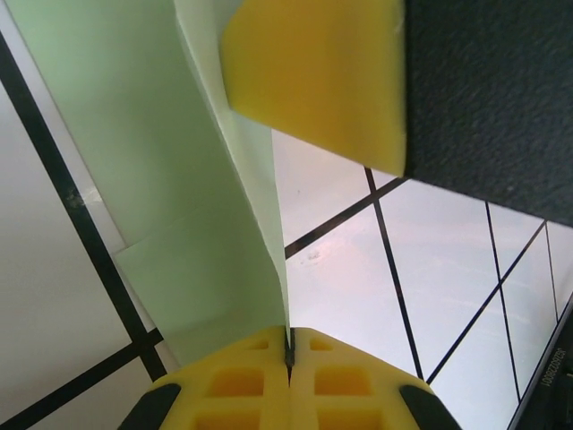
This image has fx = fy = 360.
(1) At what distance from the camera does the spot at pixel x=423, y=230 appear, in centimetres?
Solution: 16.9 cm
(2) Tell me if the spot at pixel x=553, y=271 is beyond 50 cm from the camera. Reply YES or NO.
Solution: NO
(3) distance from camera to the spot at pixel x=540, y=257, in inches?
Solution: 11.0 in
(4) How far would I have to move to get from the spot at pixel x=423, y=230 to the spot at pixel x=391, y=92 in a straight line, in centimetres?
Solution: 14.0 cm
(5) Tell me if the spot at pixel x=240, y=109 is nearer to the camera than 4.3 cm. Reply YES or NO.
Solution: NO
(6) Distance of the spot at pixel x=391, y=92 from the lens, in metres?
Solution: 0.041 m
